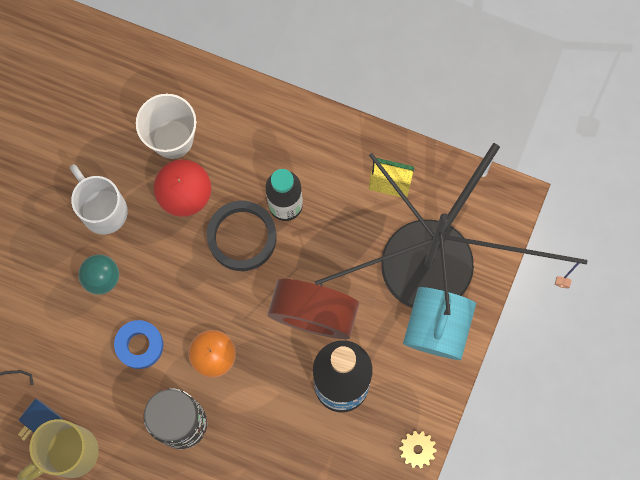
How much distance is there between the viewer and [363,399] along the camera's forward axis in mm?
1853

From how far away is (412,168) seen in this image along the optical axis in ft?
5.98

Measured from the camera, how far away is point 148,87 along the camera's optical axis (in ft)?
6.55

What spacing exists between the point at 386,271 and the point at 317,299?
19.2 cm

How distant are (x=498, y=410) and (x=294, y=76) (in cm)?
83.6

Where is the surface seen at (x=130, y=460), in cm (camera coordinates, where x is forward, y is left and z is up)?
(188.5, 26.3, -30.6)

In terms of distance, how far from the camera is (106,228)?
192.0cm

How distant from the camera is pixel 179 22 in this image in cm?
297.3

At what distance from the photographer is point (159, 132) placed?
1.98 m

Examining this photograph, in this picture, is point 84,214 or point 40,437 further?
point 84,214

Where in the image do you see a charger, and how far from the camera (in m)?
[36, 417], 1.854 m

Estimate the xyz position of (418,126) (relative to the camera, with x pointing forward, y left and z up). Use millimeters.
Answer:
(2918, -212, 244)

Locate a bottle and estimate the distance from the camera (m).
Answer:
(284, 195), 1.839 m

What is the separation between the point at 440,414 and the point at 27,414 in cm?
56.9

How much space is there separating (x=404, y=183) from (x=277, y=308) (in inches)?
9.48

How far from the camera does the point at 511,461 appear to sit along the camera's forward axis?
2.77m

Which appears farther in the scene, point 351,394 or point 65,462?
point 65,462

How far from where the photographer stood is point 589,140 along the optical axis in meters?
2.91
